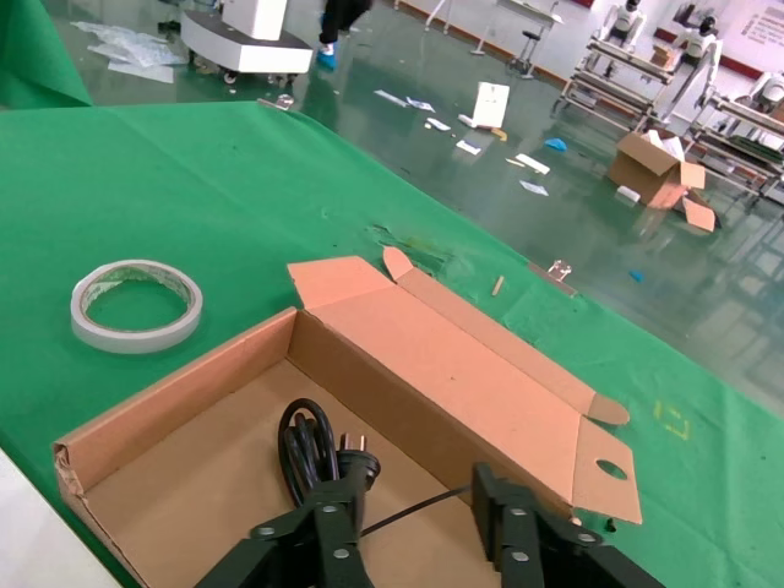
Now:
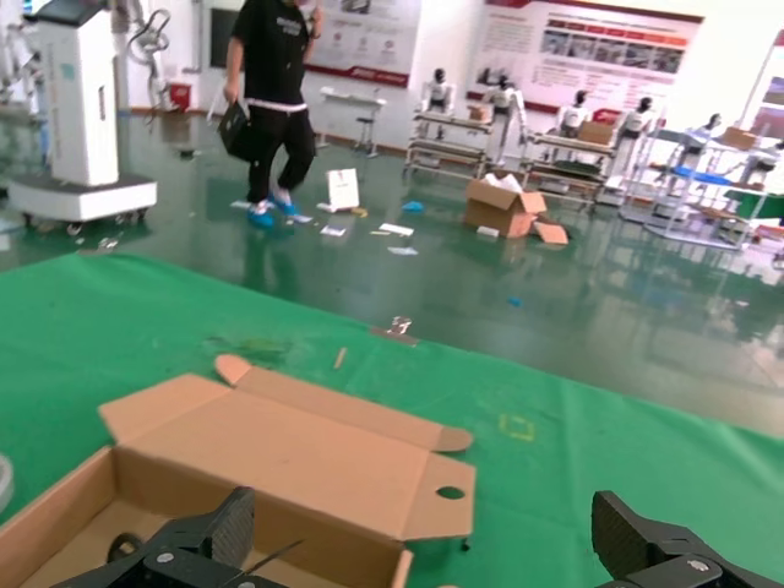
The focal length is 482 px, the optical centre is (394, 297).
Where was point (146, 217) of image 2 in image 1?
[294, 84]
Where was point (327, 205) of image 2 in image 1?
[469, 118]
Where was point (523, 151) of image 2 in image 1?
[698, 114]
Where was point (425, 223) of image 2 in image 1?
[562, 165]
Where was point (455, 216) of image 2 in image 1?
[593, 165]
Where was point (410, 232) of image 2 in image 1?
[546, 170]
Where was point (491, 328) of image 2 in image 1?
[601, 296]
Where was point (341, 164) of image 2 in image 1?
[492, 78]
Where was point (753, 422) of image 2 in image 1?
out of view
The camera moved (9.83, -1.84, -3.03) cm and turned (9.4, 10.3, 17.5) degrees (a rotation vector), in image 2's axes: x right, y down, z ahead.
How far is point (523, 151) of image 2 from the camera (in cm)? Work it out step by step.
In image 1: (698, 114)
Lens distortion: small
Without the rotation = (698, 114) rotated by (-9.4, -10.3, -17.5) degrees = (530, 151)
Parallax in x = 530 - 523 = 7 px, too small to triangulate
Depth: about 633.5 cm
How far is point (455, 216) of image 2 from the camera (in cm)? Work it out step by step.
In image 1: (593, 165)
Lens distortion: small
Without the rotation = (593, 165) rotated by (-9.4, -10.3, -17.5) degrees = (461, 214)
Parallax in x = 461 - 455 = 6 px, too small to triangulate
Depth: about 474.7 cm
